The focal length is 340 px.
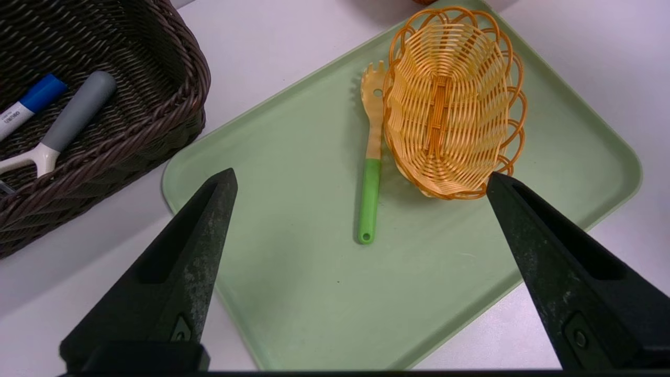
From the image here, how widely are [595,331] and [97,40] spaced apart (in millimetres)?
432

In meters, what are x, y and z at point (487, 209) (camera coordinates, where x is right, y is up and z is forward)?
(0.140, -0.017, 0.307)

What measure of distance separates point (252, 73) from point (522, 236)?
32.3 centimetres

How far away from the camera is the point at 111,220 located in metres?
0.316

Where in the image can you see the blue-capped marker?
[31,105]

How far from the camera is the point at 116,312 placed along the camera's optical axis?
6.5 cm

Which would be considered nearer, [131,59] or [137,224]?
[137,224]

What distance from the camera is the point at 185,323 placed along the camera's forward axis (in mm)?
77

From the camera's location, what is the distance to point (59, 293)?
0.298 metres

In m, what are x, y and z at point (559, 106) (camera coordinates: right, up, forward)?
(0.226, 0.085, 0.335)

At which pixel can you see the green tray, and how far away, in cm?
(293,293), 29.1 cm

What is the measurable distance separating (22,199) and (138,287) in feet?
0.706

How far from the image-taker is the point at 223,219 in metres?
0.107

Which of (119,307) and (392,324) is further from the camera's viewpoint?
(392,324)

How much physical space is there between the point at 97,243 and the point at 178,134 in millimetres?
133

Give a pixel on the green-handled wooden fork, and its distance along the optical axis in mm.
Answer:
(369,201), 299 mm

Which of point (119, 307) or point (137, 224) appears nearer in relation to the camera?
point (119, 307)

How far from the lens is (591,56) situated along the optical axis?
351 millimetres

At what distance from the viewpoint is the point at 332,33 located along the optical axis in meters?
0.366

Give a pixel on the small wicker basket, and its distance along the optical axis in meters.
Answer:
(445, 105), 0.316 meters

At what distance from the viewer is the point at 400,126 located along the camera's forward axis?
11.63 inches
